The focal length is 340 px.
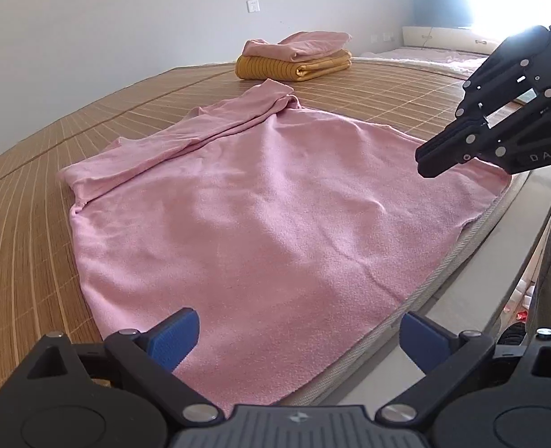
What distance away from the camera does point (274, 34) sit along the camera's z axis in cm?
207.1

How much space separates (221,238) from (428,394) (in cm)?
21.1

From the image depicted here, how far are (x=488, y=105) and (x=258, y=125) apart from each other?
0.969 ft

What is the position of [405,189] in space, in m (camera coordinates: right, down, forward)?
(0.112, -0.030, 0.275)

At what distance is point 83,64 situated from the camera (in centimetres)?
144.1

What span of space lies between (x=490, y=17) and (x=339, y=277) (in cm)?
340.2

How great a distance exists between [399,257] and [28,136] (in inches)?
74.47

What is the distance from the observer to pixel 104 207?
340 millimetres

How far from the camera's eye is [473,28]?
2.341 m

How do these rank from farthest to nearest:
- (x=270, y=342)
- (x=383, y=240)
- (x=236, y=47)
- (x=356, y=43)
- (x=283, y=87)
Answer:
(x=356, y=43) → (x=236, y=47) → (x=283, y=87) → (x=383, y=240) → (x=270, y=342)

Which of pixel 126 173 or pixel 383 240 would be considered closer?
pixel 383 240

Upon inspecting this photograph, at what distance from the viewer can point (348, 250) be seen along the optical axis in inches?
8.95

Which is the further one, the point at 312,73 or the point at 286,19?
the point at 286,19

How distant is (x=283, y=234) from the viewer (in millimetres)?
249

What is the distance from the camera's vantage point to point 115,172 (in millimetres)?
391

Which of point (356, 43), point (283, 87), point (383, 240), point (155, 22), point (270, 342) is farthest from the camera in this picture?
point (356, 43)

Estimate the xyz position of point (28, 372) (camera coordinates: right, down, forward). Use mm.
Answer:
(-68, 39, 66)

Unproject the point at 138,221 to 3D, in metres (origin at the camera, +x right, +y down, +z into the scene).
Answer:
(-0.132, -0.004, 0.304)

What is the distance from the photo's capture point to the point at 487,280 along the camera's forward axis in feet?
0.661

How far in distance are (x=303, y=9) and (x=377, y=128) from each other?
2278 mm

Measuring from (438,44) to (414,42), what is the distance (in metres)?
0.264

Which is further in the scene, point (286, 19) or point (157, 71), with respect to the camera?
point (286, 19)

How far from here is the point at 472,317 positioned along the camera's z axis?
0.595 feet
